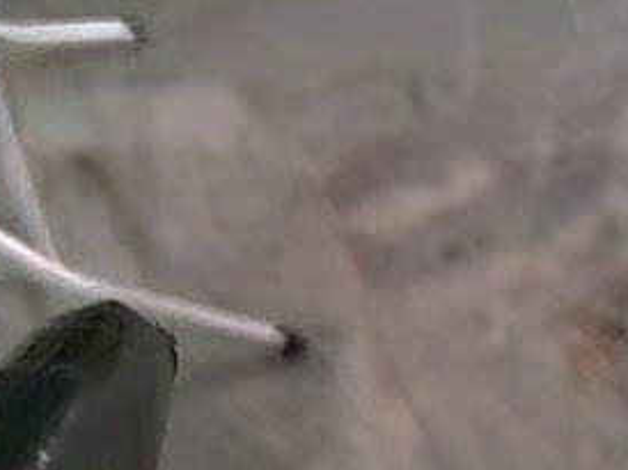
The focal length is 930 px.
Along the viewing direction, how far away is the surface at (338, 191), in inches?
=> 39.8 in
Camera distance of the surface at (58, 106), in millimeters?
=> 1129 mm
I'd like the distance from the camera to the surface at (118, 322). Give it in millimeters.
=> 90 mm
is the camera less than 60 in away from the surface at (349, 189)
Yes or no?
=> yes
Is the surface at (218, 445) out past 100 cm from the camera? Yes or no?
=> no
